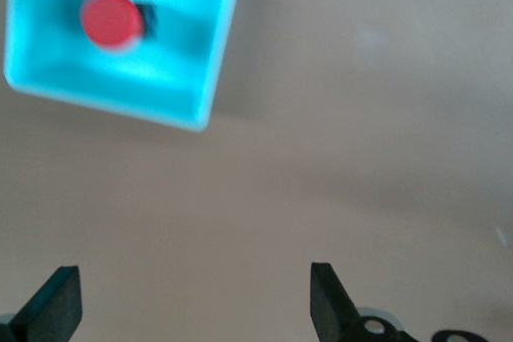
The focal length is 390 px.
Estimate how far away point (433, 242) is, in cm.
39.7
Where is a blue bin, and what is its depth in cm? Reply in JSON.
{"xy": [162, 80], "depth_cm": 34.5}
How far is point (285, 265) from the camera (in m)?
0.406
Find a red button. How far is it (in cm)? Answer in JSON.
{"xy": [111, 18], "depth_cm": 25.4}
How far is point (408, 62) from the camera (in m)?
0.340
